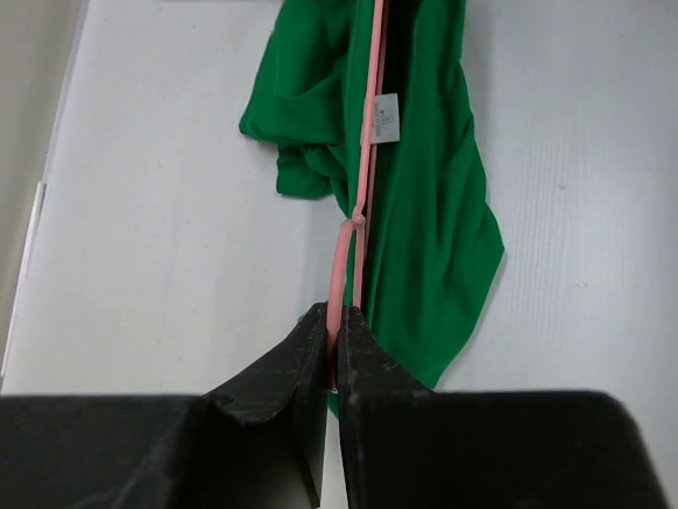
Q1. how far is the surface at x=237, y=1 from the surface at x=21, y=1 in real life
Reply in plain English.
A1. Somewhere around 11 inches.

Q2. how far is the surface at x=445, y=149 from the surface at x=8, y=282 in real life
Reply in plain English.
A2. Somewhere around 21 inches.

Q3. how far is the surface at x=511, y=419 from the surface at x=211, y=338 in real life
Reply in plain English.
A3. Somewhere around 18 inches.

Q4. Of the surface at x=21, y=1 and the surface at x=211, y=338, which has the smaller depth? Reply in plain English.
A4. Pretty sure it's the surface at x=211, y=338.

